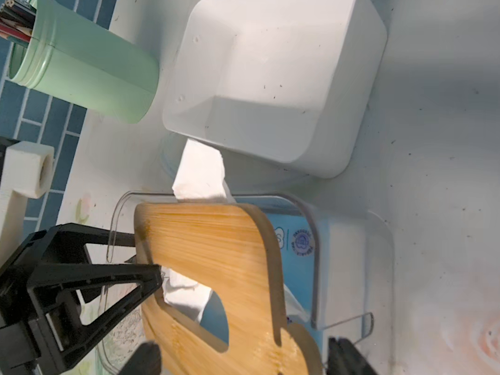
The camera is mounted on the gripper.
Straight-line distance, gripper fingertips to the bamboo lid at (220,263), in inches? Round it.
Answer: 2 inches.
